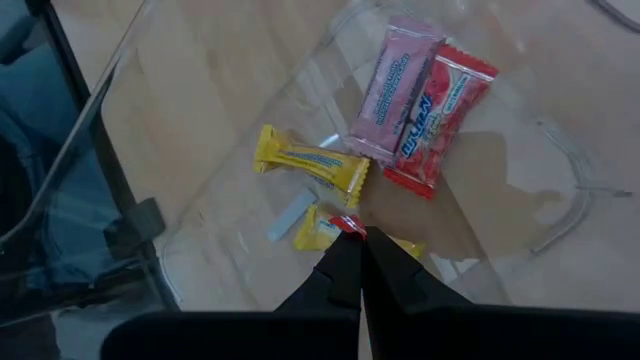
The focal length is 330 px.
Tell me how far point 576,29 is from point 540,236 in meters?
0.09

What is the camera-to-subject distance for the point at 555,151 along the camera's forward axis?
0.13 metres

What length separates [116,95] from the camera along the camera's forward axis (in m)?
0.24

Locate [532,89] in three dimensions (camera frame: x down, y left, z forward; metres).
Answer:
(-0.039, -0.089, 0.137)

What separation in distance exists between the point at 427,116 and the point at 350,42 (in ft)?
0.19

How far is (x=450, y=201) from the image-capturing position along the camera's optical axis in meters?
0.15

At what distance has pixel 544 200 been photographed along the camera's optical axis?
0.438 feet

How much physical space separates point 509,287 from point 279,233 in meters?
0.12

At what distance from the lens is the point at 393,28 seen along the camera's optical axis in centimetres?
15.5

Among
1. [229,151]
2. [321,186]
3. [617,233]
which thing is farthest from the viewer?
[229,151]

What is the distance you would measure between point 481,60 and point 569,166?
0.06m

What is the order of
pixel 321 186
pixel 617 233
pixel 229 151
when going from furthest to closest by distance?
pixel 229 151, pixel 321 186, pixel 617 233

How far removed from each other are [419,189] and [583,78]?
0.08 m

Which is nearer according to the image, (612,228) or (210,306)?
(612,228)

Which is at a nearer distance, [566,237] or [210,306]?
[566,237]

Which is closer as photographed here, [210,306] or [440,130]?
[440,130]

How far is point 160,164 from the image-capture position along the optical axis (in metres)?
0.22

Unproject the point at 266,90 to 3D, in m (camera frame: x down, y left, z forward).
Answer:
(-0.053, 0.032, 0.188)

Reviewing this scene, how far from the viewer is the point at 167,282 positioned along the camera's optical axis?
228 mm

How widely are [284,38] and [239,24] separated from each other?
0.108ft

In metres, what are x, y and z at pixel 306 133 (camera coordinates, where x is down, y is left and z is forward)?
(-0.027, 0.008, 0.179)

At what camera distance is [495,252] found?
0.14 meters

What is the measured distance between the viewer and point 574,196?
130 millimetres
